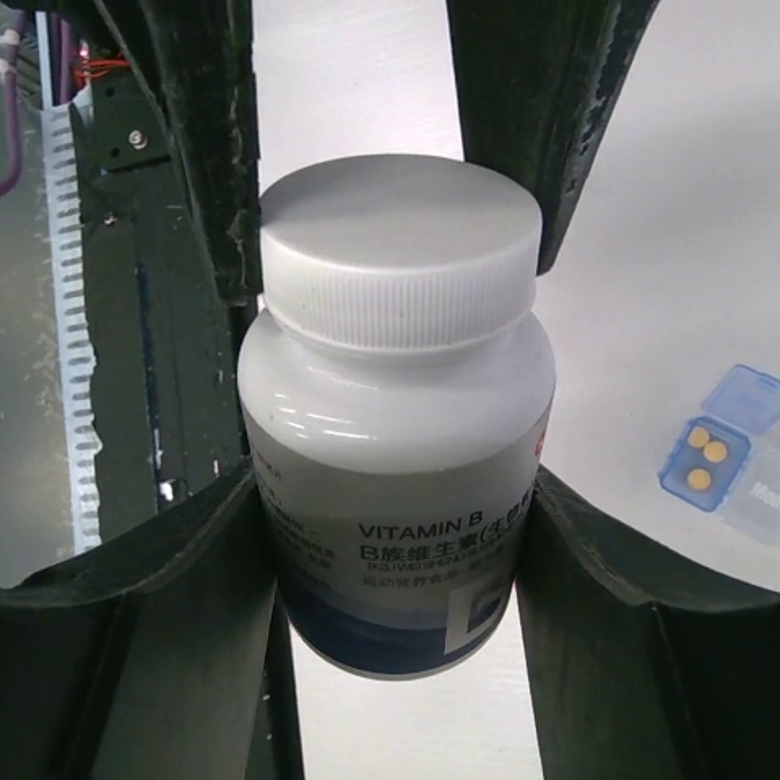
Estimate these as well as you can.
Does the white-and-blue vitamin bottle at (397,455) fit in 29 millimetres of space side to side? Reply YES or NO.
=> NO
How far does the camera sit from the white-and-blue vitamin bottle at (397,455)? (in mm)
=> around 85 millimetres
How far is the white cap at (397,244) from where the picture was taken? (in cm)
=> around 7.7 centimetres
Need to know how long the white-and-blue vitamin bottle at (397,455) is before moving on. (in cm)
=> around 9.1 centimetres
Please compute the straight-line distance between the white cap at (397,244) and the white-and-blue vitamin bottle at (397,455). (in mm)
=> around 27 millimetres
